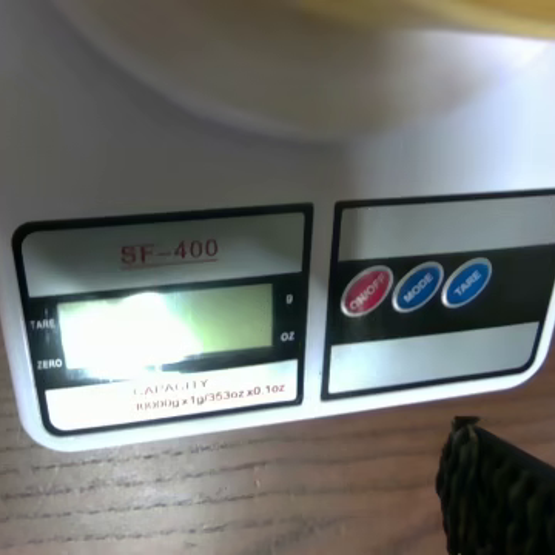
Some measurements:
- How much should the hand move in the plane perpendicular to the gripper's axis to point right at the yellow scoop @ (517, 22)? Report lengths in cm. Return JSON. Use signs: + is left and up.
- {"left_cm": -3.7, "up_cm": 7.4}
